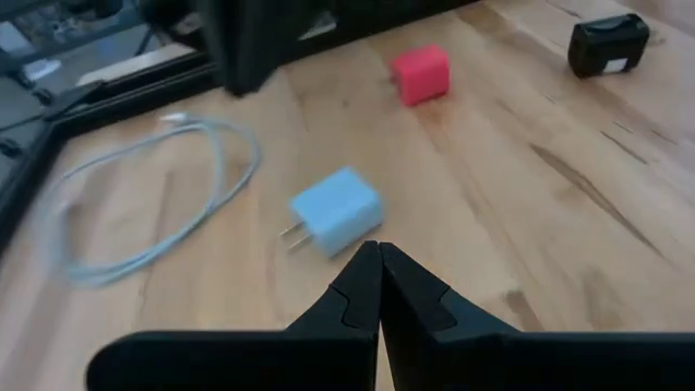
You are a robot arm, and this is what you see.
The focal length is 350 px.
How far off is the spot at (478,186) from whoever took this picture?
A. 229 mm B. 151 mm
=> A
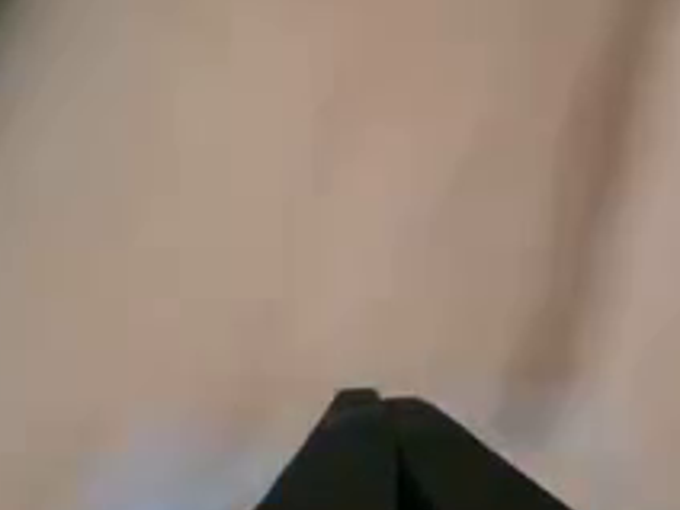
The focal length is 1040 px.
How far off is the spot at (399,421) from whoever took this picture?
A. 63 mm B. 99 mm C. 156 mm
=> B
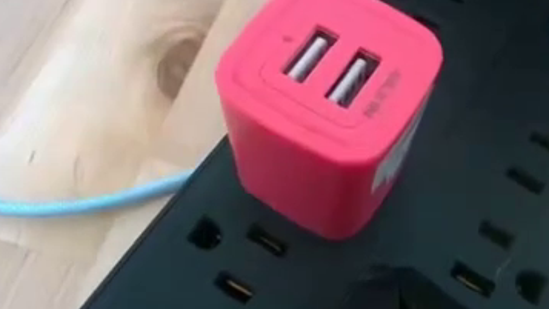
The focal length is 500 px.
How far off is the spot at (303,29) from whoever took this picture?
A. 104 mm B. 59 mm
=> A
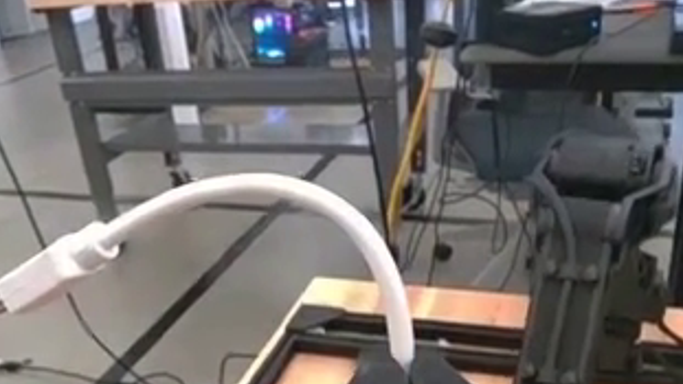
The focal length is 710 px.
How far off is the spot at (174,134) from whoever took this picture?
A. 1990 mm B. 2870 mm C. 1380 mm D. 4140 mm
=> B
